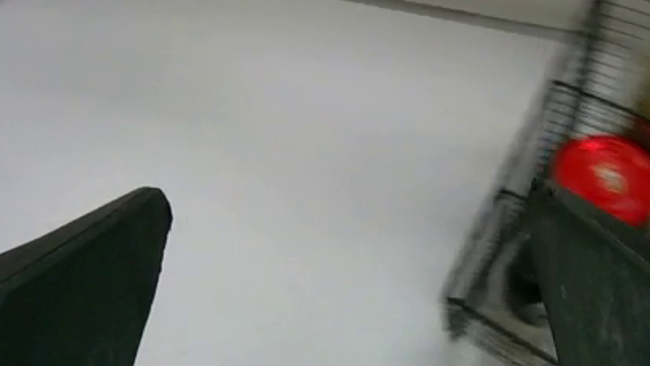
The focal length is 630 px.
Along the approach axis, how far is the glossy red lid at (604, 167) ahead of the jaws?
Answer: 5.9 inches from the fingertips.
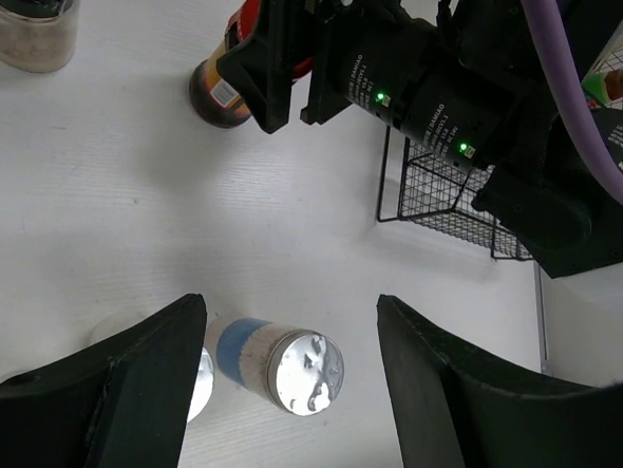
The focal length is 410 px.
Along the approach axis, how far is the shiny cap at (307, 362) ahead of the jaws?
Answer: 1.6 inches from the fingertips.
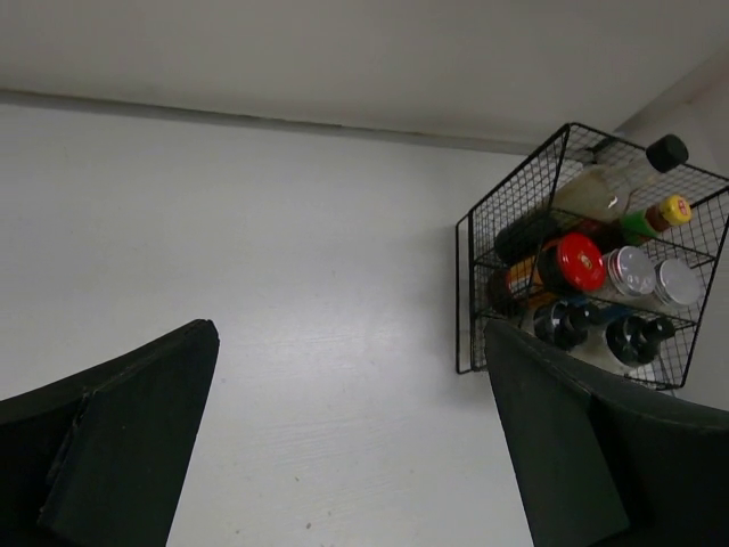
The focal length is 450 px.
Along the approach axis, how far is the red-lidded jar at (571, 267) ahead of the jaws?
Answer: 8.9 inches from the fingertips.
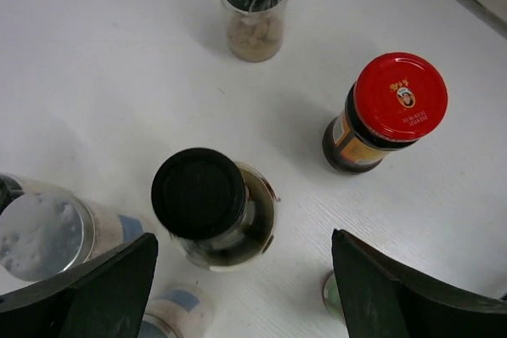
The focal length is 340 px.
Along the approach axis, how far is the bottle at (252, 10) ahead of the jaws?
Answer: 9.1 inches from the fingertips.
